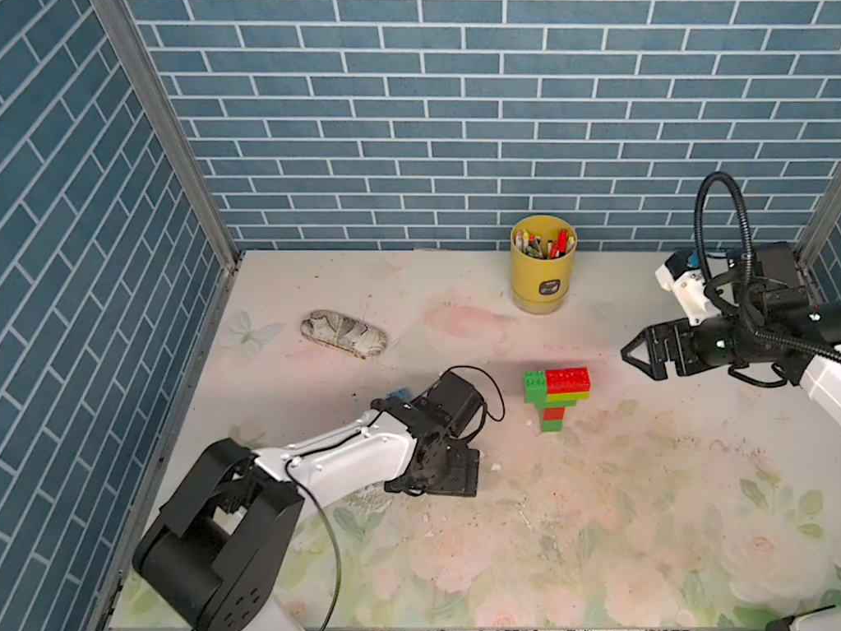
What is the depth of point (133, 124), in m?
0.961
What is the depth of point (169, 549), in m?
0.464
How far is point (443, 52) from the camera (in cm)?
94.2
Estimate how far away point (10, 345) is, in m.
0.700
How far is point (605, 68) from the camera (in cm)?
96.5
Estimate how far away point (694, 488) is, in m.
0.927
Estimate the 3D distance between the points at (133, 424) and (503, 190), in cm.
74.0
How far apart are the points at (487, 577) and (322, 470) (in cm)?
42.0
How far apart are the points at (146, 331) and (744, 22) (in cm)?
105.8
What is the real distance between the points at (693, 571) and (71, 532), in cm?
84.3
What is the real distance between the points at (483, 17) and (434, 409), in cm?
58.4
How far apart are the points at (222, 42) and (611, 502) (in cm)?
92.0
